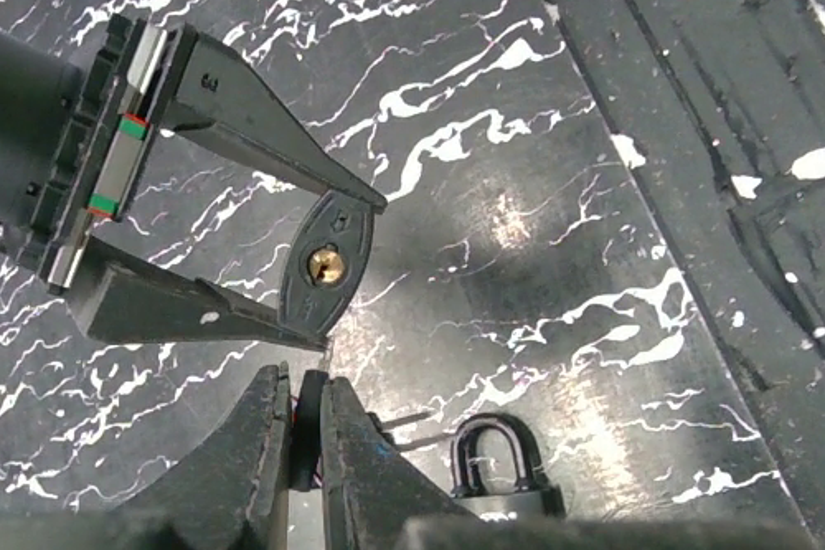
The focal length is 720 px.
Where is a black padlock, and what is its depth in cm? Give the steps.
Position in the image: (537, 499)
Endpoints: (452, 471), (541, 463)
Apparent size = sqrt((541 - 452)^2 + (471 - 463)^2) = 89 px
Real size ≈ 4.6 cm
Distance = focal length * real size / apparent size = 720 * 4.6 / 89 = 37.2 cm
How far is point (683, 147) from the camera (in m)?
0.349
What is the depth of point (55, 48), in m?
0.626
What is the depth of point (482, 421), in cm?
37.1
